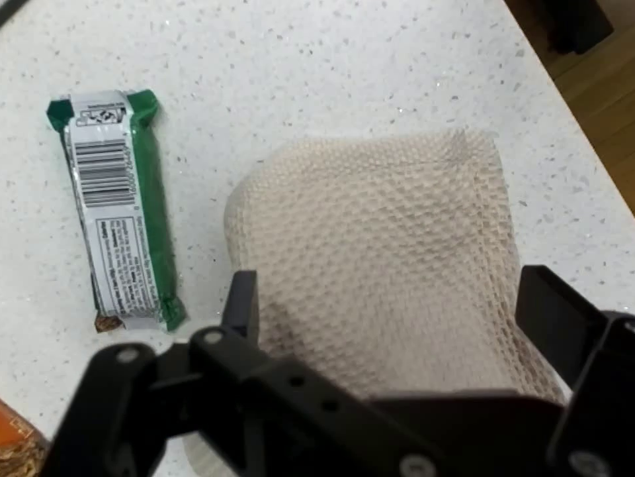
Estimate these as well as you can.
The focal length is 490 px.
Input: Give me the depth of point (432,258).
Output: About 23.2 centimetres.
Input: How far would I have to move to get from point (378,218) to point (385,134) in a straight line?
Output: About 4.7 centimetres.
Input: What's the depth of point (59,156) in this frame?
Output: About 25.5 centimetres.
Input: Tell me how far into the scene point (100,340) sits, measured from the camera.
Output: About 28.6 centimetres.
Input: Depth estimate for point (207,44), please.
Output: About 23.8 centimetres.
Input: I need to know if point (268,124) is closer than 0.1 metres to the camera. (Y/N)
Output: N.
